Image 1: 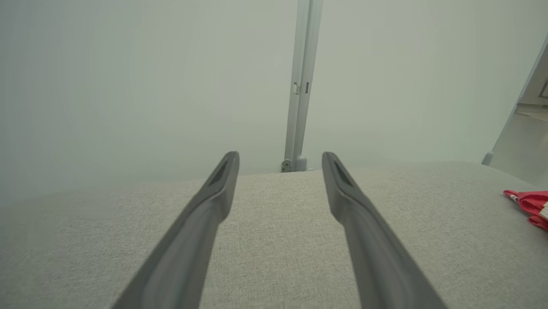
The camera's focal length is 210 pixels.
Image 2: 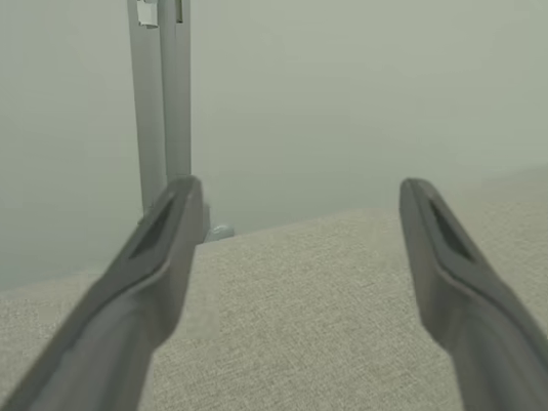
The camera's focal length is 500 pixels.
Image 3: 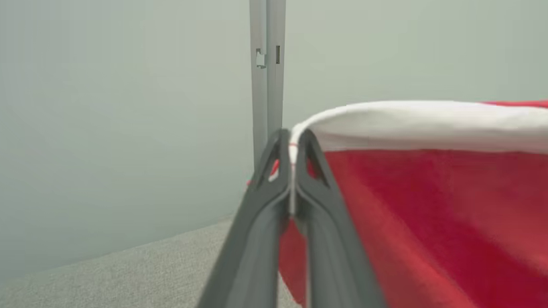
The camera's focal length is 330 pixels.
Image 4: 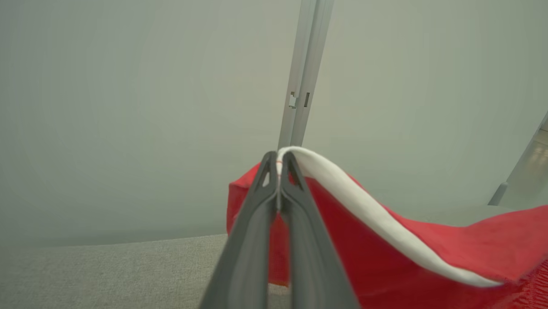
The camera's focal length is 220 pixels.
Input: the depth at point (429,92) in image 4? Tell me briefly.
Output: Estimated at 58.1 cm.
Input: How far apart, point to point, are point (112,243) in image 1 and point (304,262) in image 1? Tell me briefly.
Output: Looks like 22.8 cm.
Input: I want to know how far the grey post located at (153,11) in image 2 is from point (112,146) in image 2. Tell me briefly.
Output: ~15.9 cm
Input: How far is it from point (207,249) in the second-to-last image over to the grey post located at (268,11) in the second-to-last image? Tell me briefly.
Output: The distance is about 40.8 cm.
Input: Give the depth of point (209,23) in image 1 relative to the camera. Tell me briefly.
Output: Close to 51.2 cm.
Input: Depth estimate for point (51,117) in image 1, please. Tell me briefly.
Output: Around 51.7 cm.
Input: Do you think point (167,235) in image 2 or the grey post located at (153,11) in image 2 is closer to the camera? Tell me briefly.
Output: Should be point (167,235) in image 2.
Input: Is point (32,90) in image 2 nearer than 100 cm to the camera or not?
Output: yes
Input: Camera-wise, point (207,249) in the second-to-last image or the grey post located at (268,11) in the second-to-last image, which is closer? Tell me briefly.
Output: Point (207,249) in the second-to-last image, by the look of it.
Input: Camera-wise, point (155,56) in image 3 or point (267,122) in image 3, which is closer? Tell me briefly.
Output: The closer one is point (155,56) in image 3.
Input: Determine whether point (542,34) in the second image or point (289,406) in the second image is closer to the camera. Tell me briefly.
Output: Pretty sure it's point (289,406) in the second image.
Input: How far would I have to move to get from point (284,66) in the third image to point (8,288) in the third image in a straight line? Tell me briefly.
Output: Looks like 49.9 cm.
